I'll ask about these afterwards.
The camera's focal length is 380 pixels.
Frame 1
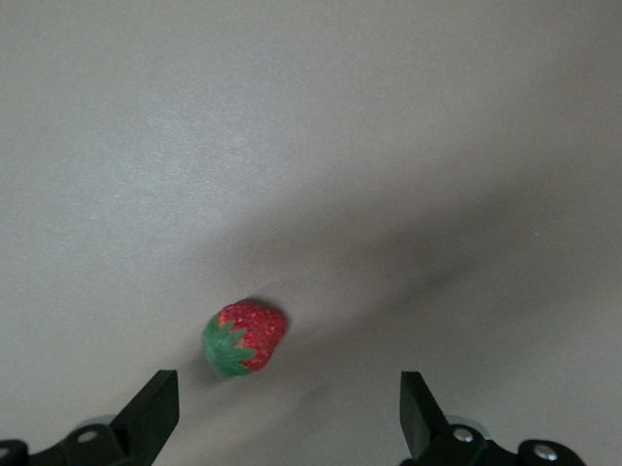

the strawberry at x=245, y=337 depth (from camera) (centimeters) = 17.0
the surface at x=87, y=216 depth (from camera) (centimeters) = 17.5
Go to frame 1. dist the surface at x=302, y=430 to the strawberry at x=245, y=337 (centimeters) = 6.3
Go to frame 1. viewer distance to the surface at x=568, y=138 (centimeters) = 18.7
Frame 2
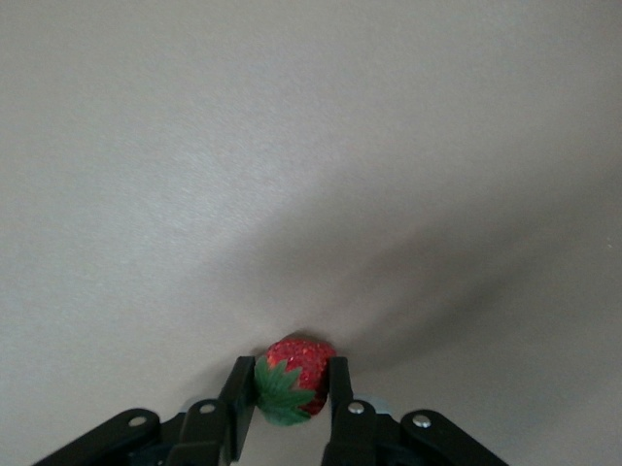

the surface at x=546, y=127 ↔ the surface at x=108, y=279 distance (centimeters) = 20.4
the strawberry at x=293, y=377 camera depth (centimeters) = 14.6
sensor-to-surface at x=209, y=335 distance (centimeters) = 16.7
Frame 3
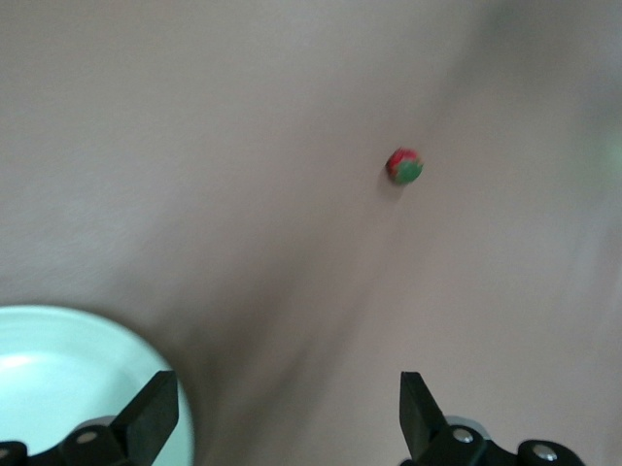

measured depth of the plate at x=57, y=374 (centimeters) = 23.8
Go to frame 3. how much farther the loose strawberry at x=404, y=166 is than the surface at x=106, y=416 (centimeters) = 12.3
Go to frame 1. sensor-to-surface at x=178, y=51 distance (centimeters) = 17.1
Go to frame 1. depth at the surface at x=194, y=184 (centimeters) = 17.7
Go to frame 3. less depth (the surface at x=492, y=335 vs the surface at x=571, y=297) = surface at x=492, y=335
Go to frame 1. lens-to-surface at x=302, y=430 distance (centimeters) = 19.2
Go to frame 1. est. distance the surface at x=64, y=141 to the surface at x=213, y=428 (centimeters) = 15.5
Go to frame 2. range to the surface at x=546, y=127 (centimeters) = 16.3
